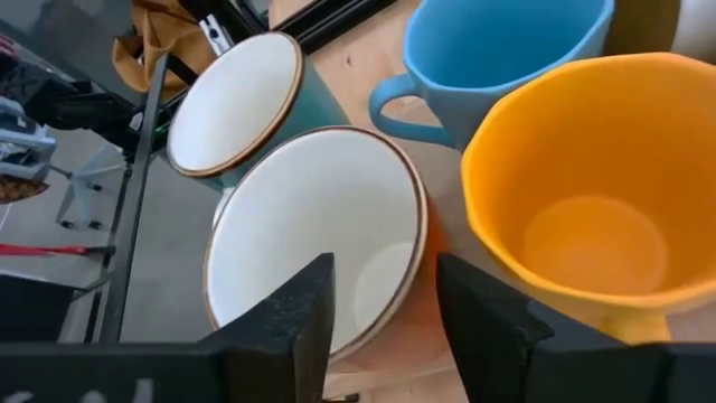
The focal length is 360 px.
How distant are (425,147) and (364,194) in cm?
12.7

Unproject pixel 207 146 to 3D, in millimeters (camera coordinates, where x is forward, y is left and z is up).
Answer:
(181, 73, 29)

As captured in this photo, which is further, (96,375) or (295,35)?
(295,35)

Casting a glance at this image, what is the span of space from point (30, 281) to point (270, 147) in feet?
6.675

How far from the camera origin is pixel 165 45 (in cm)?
90.4

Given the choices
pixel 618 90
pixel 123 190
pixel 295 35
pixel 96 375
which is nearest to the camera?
pixel 96 375

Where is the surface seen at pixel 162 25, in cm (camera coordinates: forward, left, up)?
(90.1, 48.1, 44.8)

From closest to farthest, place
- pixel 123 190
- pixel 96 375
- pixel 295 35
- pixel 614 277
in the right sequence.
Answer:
1. pixel 96 375
2. pixel 614 277
3. pixel 295 35
4. pixel 123 190

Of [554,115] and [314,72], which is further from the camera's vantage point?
[314,72]

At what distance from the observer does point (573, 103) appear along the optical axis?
141 millimetres

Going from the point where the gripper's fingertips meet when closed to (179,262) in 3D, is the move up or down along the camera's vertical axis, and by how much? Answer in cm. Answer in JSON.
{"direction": "down", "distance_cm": 22.6}

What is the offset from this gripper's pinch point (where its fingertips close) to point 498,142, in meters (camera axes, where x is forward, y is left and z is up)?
(0.031, -0.045, 0.042)

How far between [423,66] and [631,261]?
0.136 m

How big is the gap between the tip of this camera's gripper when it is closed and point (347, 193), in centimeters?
5.7

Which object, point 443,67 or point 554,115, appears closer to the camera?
point 554,115

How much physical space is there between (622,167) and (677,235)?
0.118 feet

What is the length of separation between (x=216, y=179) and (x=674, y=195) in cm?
19.9

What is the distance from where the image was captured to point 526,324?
6.3 cm

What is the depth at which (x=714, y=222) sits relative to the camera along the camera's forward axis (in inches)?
5.13

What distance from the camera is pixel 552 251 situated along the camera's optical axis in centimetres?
19.1

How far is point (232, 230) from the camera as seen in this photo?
0.153 meters

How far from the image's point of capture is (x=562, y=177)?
7.04 inches

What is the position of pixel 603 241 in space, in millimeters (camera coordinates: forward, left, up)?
(181, -125, -19)

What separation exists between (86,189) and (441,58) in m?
2.347

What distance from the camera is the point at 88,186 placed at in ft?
6.540

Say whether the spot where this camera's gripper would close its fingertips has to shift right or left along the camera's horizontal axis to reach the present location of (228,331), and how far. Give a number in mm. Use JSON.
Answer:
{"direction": "left", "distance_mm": 33}

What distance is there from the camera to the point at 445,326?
9.7 cm
